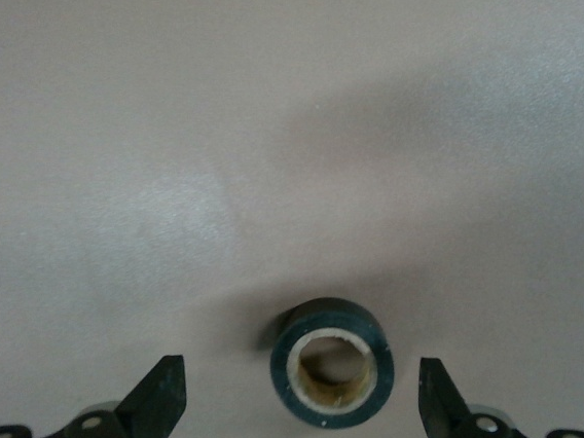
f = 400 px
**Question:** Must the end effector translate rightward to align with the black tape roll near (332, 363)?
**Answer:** Yes

